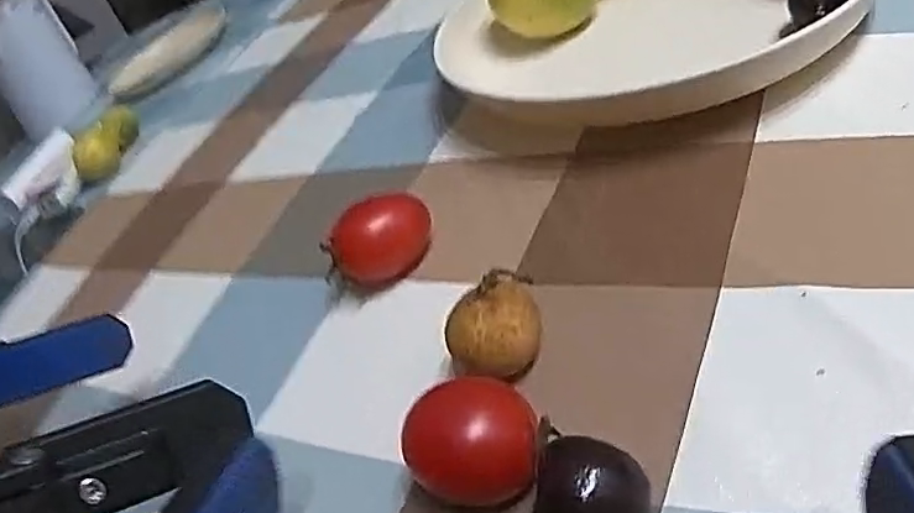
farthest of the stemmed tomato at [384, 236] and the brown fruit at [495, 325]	The stemmed tomato.
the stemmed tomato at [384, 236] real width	0.037m.
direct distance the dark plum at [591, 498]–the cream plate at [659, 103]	0.138m.
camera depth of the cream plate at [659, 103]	0.241m.
